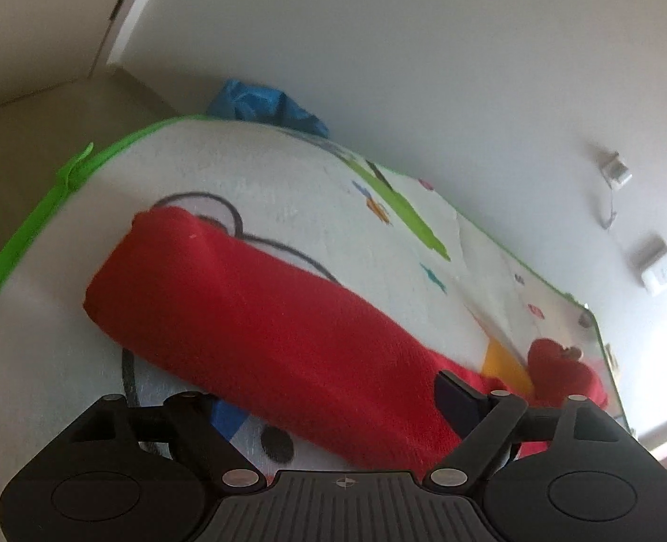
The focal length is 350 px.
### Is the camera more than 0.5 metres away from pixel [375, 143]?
yes

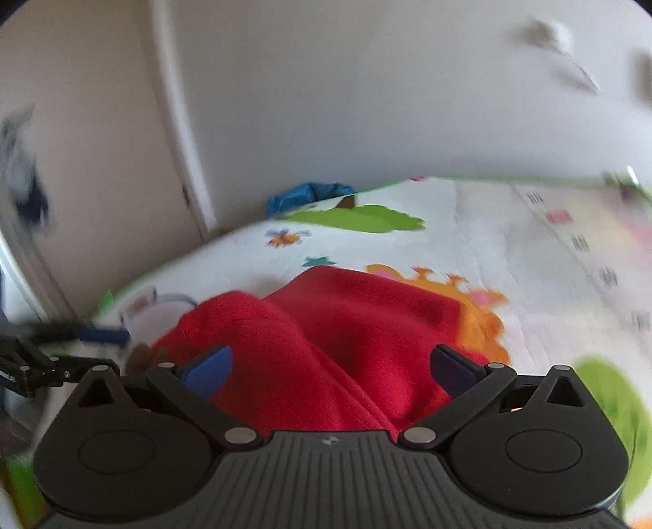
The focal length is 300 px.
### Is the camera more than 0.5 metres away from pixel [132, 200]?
yes

